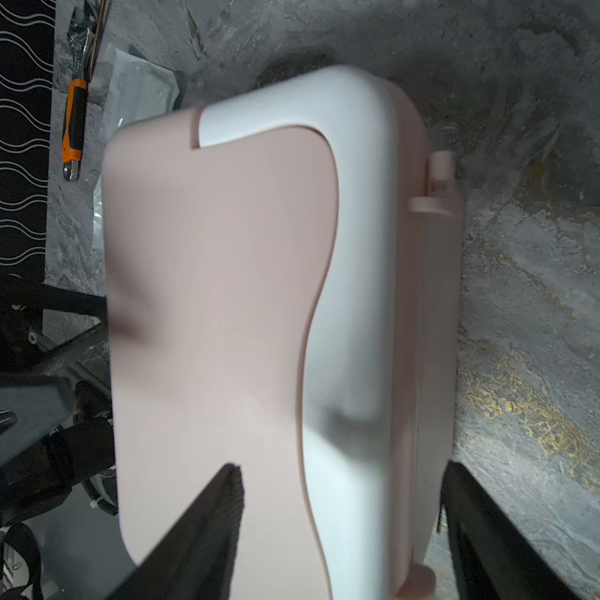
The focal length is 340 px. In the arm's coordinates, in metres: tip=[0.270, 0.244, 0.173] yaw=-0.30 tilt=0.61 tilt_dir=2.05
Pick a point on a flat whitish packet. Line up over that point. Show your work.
Flat whitish packet: pixel (134, 88)
Spot straight below the gripper: (359, 471)
Offset right in the image ≈ -0.337 m
Offset up in the image ≈ 0.247 m
Image right, in the arm's axes = (cos(yaw), sin(yaw)) = (cos(-0.30), sin(-0.30)) = (0.955, -0.296)
Image up, in the arm's axes = (-sin(yaw), cos(yaw)) = (0.296, 0.955)
Move = offset right × image right + offset up × image up = -0.337 × (0.955, -0.296) + 0.247 × (0.296, 0.955) = (-0.249, 0.336) m
Goal = tip + move = (0.270, 0.244) + (-0.249, 0.336) = (0.021, 0.580) m
Length of the move = √((-0.249)² + 0.336²) = 0.418 m
Lined up already (within 0.02 m)? 0.418 ≥ 0.02, so no
